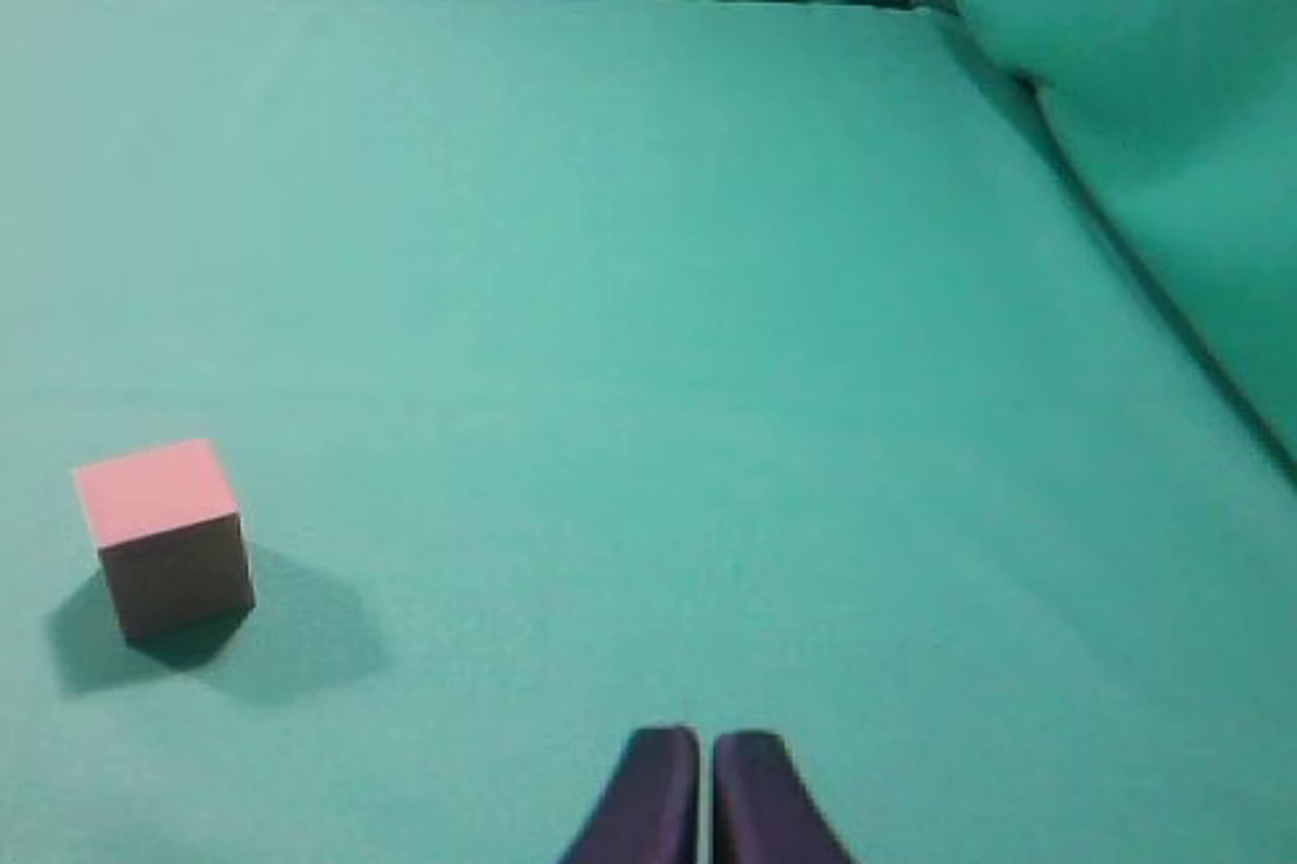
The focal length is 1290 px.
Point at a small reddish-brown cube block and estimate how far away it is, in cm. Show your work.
Location: (162, 513)
Opposite edges: (144, 454), (193, 618)
Apparent size = √((193 − 144)² + (618 − 454)²) = 171 px
Physical size ≈ 4.0 cm
Depth = focal length × physical size / apparent size = 1290 × 4.0 / 171 = 30.2 cm
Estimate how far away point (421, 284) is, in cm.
43.0
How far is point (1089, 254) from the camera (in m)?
0.471
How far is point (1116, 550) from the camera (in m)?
0.345
